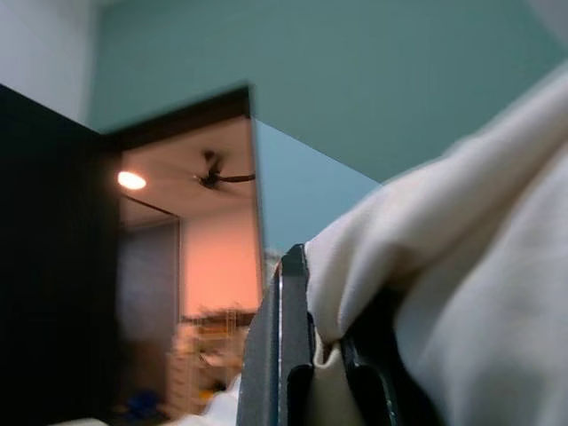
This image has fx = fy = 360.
Operator: If I'm looking through this camera, how far away is the spot at 357,226? I need it in inches.
Robot: 3in
Operator: Tell me how far into the scene the spot at 276,308 sits, measured from the camera. I need it in inches.
Robot: 3in
Operator: Please give distance of the spot at 330,287 from the spot at 473,246. I need it in inches.
Robot: 1in
Operator: is the camera less than 5in away from the spot at 330,287
Robot: yes
Operator: Depth estimate for the spot at 314,272, please. I need it in inches.
Robot: 3in
Operator: How far apart, point to point, are the spot at 357,226 and the spot at 276,308? I need it in inches.
Robot: 1in
